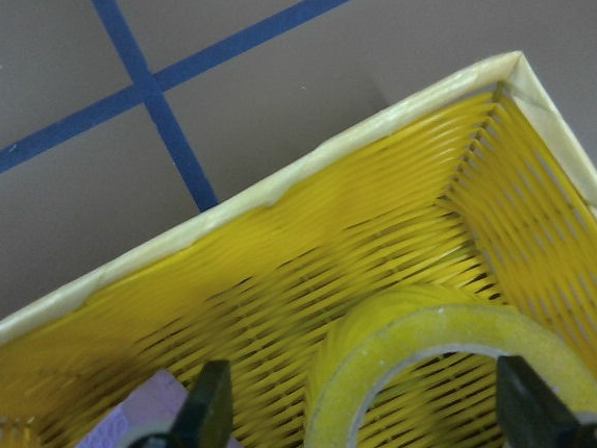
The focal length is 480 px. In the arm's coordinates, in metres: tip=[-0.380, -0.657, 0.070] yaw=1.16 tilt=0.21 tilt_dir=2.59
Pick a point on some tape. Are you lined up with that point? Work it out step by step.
Tape: at (402, 327)
Where the gripper would land: (360, 372)
Gap right in the image ≈ 0.014 m
Gap up in the image ≈ 0.015 m
Image right, in the arm's axes = (cos(yaw), sin(yaw)) = (cos(1.16), sin(1.16)) = (0.399, 0.917)
Image up, in the arm's axes = (-sin(yaw), cos(yaw)) = (-0.917, 0.399)
Move = gap right × image right + gap up × image up = 0.014 × (0.399, 0.917) + 0.015 × (-0.917, 0.399) = (-0.008, 0.019) m
Target = tip + move = (-0.380, -0.657) + (-0.008, 0.019) = (-0.388, -0.638) m
Distance to move = √((-0.008)² + 0.019²) = 0.021 m
Lined up (within 0.02 m)? 0.021 ≥ 0.02, so no
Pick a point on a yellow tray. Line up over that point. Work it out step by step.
Yellow tray: at (465, 190)
Where the gripper would land: (360, 372)
Gap right in the image ≈ 0.051 m
Gap up in the image ≈ 0.067 m
Image right, in the arm's axes = (cos(yaw), sin(yaw)) = (cos(1.16), sin(1.16)) = (0.399, 0.917)
Image up, in the arm's axes = (-sin(yaw), cos(yaw)) = (-0.917, 0.399)
Move = gap right × image right + gap up × image up = 0.051 × (0.399, 0.917) + 0.067 × (-0.917, 0.399) = (-0.041, 0.073) m
Target = tip + move = (-0.380, -0.657) + (-0.041, 0.073) = (-0.421, -0.584) m
Distance to move = √((-0.041)² + 0.073²) = 0.084 m
Lined up before the move (within 0.02 m)? 0.084 ≥ 0.02, so no
